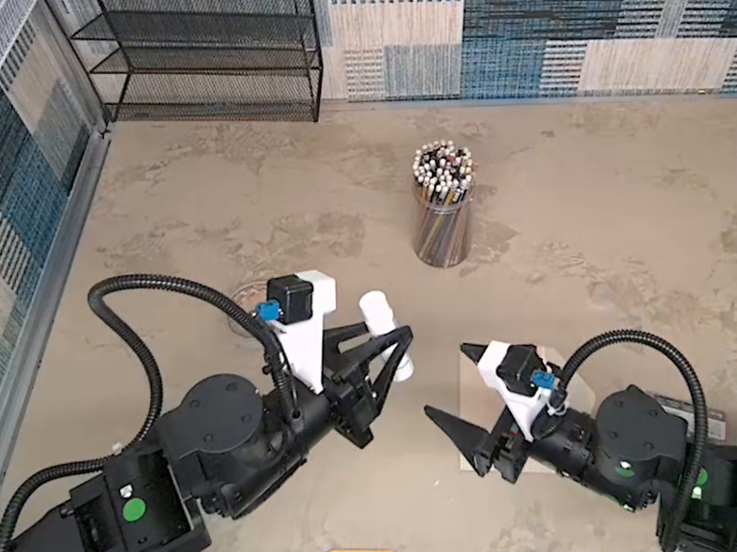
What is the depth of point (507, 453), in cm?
61.9
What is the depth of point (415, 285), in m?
1.03
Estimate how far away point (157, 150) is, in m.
1.18
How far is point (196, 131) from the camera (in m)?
1.20
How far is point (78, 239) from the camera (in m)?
1.07
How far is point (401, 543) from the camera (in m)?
0.80
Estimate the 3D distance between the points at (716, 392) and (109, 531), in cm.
72.5
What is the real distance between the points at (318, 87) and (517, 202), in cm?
36.6
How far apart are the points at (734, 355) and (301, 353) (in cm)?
64.0
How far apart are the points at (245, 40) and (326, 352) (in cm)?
69.6
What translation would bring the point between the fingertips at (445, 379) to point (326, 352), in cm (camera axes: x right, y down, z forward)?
-10.5, -5.3, -10.6
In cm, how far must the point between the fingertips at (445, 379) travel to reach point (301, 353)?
19.8
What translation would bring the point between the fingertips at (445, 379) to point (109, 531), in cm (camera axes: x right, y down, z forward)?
-24.5, 4.7, -20.8
